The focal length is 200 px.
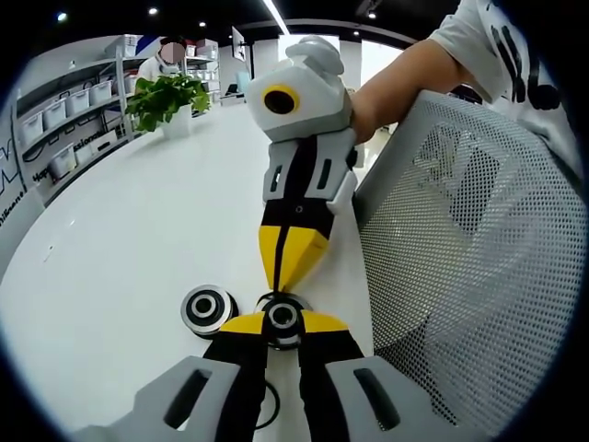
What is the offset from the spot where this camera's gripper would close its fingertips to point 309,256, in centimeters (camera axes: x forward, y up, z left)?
(2.1, 3.6, -1.0)

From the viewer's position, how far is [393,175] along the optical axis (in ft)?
0.722

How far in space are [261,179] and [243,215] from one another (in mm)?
94

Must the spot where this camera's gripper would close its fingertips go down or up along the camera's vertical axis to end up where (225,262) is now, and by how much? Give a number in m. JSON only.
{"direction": "up", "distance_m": 0.021}

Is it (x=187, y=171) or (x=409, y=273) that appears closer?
(x=409, y=273)

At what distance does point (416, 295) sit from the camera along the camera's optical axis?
5.42 inches

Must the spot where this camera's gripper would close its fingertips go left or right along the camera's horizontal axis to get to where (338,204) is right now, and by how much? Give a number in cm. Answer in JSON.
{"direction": "right", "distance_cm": 2.9}

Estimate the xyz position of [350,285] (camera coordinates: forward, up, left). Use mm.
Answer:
(161, -55, -52)

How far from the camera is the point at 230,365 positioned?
5.6 centimetres

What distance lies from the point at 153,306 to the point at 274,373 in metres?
0.126

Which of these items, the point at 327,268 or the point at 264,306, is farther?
the point at 327,268

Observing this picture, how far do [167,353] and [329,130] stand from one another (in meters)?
0.224

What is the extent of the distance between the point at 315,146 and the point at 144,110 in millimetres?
759

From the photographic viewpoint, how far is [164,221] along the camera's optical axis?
232 millimetres

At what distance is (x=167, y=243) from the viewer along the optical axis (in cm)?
20.0

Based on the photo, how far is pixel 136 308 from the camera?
0.133m

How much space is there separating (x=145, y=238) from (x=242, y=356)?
0.224m

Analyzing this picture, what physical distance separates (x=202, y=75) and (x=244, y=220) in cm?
425.2

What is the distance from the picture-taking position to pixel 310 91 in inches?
4.25

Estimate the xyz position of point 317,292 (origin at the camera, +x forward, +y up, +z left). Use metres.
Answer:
(0.158, -0.058, -0.023)

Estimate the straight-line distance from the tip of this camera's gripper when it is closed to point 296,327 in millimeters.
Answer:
10

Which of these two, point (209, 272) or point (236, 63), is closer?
point (209, 272)

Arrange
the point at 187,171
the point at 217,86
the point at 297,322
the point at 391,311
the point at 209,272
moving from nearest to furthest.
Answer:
the point at 297,322
the point at 391,311
the point at 209,272
the point at 187,171
the point at 217,86

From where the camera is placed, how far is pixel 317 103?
116 mm

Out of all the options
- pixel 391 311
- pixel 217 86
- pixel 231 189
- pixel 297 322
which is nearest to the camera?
pixel 297 322

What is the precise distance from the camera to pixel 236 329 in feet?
0.286

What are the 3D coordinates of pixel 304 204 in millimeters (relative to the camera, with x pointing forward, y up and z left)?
(142, 14, -9)
